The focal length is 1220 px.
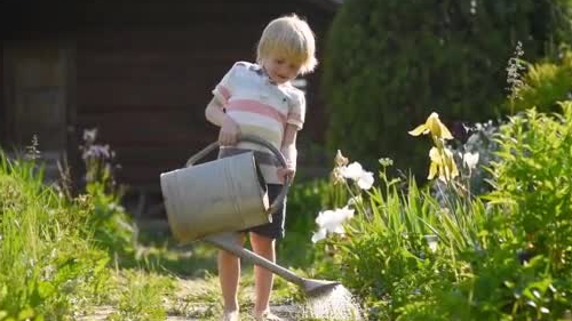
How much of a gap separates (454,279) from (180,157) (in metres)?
7.69

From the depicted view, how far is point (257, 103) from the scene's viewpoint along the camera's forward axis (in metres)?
4.73

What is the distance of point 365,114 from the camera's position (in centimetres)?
933

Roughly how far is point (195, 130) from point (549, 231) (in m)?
8.16

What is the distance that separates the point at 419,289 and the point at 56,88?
8073 millimetres

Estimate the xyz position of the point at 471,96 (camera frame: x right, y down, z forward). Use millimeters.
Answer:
(1392, -480, 9142)

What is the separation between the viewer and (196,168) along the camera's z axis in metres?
4.57

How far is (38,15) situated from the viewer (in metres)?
11.9

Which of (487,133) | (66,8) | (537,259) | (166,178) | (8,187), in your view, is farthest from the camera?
(66,8)

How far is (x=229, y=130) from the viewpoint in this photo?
15.3ft

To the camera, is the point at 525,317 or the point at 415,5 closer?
the point at 525,317

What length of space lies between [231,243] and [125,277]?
242 centimetres

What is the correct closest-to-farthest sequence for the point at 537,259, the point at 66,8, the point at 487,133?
the point at 537,259
the point at 487,133
the point at 66,8

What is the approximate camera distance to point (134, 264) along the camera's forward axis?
26.4 feet

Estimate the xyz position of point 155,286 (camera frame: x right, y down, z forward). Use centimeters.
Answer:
(-61, 58, 567)

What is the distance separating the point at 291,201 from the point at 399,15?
7.78 ft

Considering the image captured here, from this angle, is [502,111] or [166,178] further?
[502,111]

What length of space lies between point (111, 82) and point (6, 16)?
46.7 inches

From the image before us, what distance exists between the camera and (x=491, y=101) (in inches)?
361

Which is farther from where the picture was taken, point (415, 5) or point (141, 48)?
point (141, 48)

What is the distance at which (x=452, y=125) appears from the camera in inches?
357

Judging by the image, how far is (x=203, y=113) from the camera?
477 inches

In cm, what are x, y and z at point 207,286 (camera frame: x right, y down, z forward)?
(-40, 64, 626)
